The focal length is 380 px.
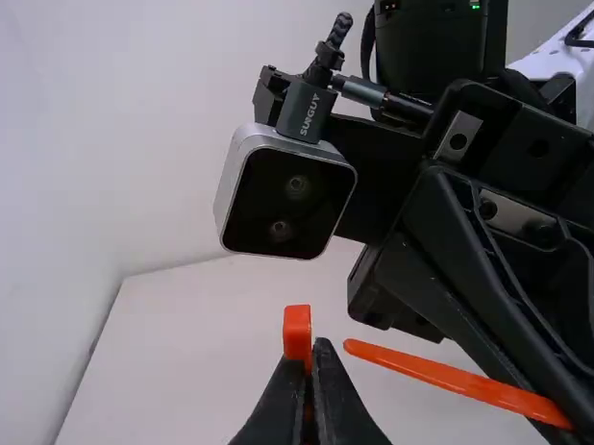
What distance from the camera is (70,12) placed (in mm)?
701

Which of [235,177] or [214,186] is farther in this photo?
[214,186]

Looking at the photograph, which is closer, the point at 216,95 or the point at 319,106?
the point at 319,106

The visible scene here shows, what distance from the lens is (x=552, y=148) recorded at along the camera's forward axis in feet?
0.414

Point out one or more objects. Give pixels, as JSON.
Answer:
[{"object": "red cable tie", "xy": [297, 329]}]

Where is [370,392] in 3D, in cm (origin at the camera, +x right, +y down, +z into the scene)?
(10.6, 24.5, 53.4)

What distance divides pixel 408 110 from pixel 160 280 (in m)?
0.851

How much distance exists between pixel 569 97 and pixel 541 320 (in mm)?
205

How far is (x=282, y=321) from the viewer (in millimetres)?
703

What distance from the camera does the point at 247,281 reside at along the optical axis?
84.8cm

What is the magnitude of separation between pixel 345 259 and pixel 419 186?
76.0 cm

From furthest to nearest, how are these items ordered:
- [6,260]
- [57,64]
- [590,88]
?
1. [57,64]
2. [6,260]
3. [590,88]

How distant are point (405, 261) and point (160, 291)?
817 millimetres

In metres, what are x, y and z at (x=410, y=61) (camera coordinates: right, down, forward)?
(0.059, -0.083, 0.192)

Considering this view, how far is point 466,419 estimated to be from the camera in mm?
476

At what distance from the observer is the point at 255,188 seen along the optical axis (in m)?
0.123

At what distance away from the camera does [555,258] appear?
0.117 meters

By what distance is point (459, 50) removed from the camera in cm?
18.4
